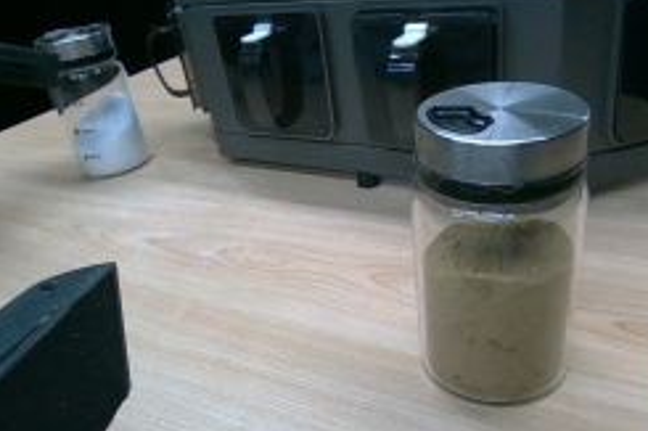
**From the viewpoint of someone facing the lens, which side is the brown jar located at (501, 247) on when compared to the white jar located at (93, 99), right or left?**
left

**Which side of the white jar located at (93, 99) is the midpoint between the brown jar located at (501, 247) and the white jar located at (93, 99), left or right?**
right

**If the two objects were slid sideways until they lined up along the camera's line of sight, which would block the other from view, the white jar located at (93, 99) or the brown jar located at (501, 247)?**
the brown jar

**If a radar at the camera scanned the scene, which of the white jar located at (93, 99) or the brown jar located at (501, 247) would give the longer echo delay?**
the white jar

